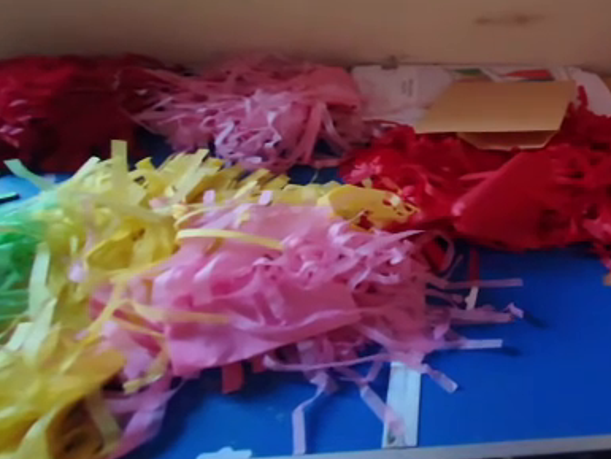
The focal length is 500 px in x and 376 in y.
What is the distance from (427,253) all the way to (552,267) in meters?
0.114

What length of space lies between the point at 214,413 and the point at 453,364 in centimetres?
16.3

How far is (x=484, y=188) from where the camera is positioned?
0.431 m

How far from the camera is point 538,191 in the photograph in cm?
42.9

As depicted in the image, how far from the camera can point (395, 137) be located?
21.33 inches

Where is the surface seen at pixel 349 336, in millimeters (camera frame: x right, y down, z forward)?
(34, 106, 411)

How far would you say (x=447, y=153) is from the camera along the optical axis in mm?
481

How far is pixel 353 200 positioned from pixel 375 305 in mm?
114

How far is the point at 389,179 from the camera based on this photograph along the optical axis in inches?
19.17

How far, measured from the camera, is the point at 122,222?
0.477 m

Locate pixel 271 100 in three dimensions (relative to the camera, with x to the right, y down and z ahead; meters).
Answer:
(-0.037, -0.183, 0.577)

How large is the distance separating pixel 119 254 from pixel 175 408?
0.151 meters

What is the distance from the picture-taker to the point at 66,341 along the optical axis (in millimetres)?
443

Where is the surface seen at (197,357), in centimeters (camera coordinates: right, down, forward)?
(-6.2, 11.0, 40.6)

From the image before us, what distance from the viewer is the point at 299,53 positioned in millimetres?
704

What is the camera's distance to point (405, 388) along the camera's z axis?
38.5 cm
